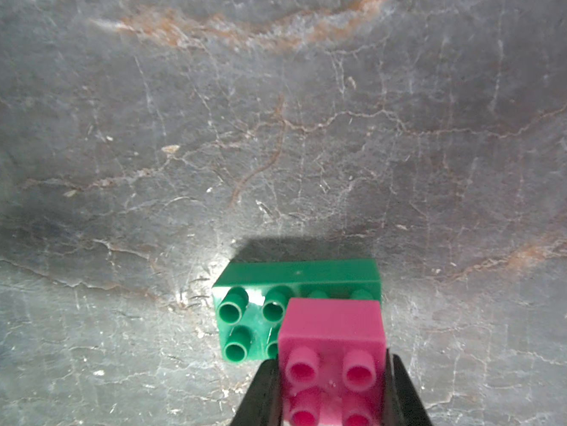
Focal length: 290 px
Which is the more distant of the green brick at pixel (250, 315) and the spot at (379, 346)? The green brick at pixel (250, 315)
Which is the more faraway one, the pink brick at pixel (331, 332) or the spot at (446, 327)? The spot at (446, 327)
Tell me the distance from the viewpoint to the spot at (525, 106). Roughly 9.6cm
Do you think the grey floor at pixel (321, 127) or the spot at (106, 314) is closer to the camera? The grey floor at pixel (321, 127)
